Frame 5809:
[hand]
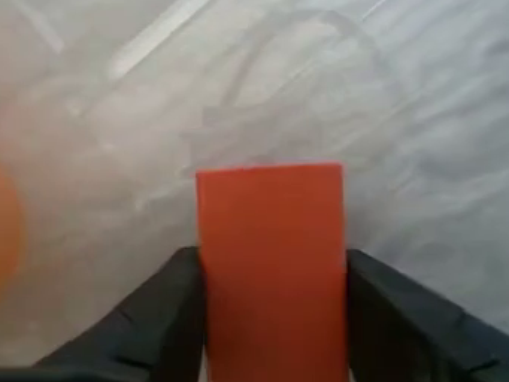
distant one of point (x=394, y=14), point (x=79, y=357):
Point (x=394, y=14).
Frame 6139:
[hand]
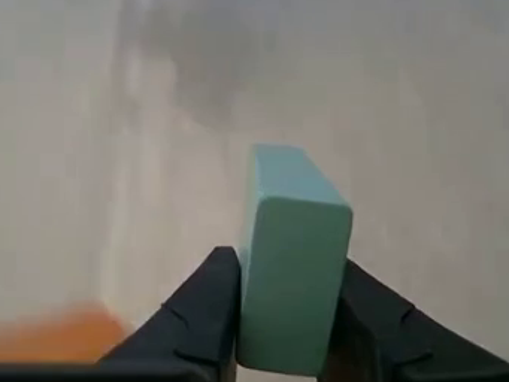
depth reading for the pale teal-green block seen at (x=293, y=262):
8 cm.
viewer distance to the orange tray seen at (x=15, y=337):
27 cm.
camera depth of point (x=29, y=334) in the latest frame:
27 cm.
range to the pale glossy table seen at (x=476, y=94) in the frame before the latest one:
10 cm.
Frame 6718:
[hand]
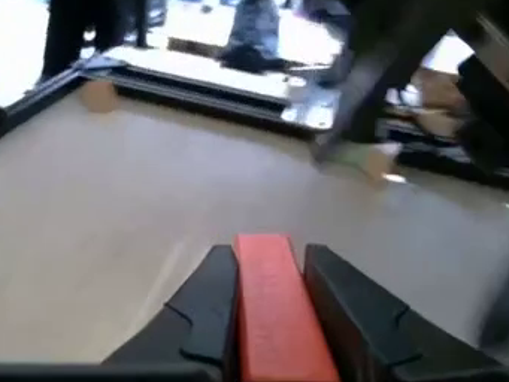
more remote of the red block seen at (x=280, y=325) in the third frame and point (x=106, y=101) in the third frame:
Point (x=106, y=101) in the third frame.
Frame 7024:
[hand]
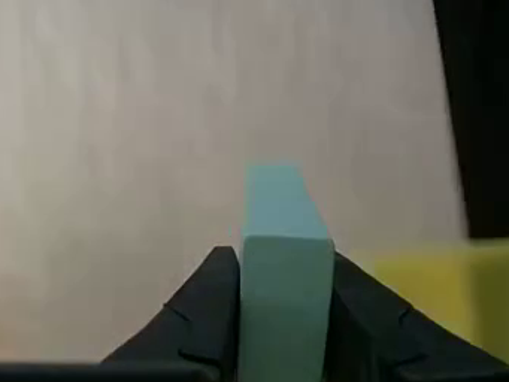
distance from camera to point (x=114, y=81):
25 cm.
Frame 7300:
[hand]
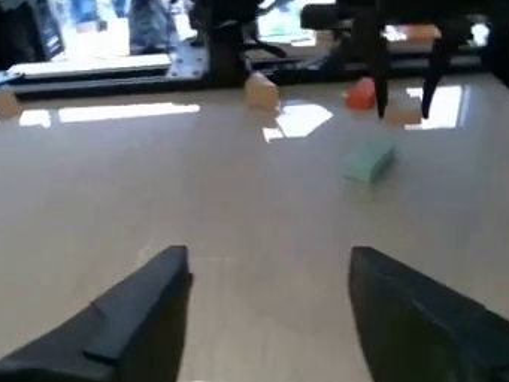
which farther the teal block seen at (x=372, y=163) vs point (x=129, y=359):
The teal block seen at (x=372, y=163).
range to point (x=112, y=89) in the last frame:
68 cm.
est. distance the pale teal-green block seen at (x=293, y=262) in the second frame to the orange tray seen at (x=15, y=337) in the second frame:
26 cm.
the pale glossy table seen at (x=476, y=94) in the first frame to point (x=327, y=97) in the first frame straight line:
3 cm.
